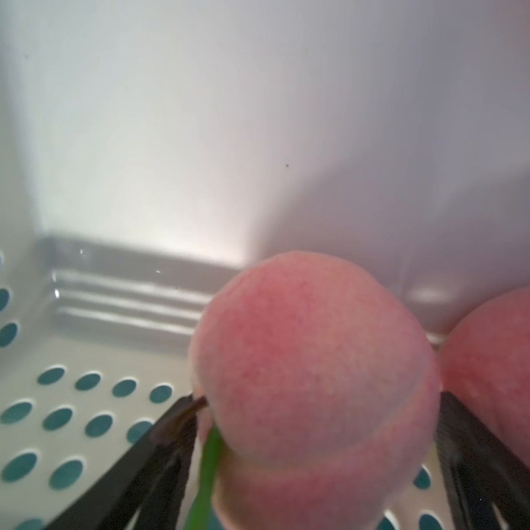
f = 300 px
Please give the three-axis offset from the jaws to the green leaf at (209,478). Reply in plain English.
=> Move the gripper 28 millimeters to the left, 0 millimeters down and 16 millimeters back.
